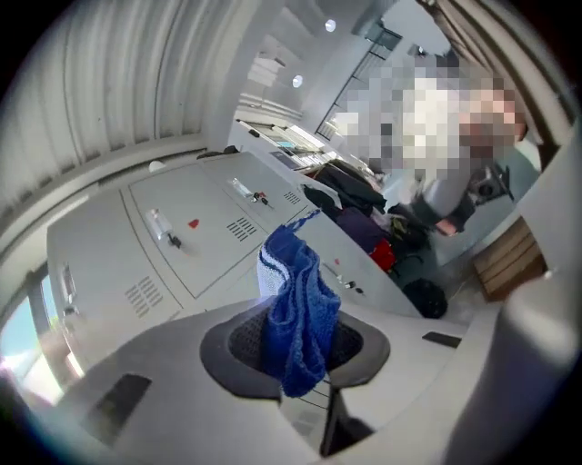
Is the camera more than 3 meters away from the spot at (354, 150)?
Yes

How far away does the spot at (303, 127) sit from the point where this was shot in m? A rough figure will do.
5.3 meters

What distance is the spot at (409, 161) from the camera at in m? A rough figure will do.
3.3 meters

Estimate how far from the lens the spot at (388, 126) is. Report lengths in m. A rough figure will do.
3.1 meters

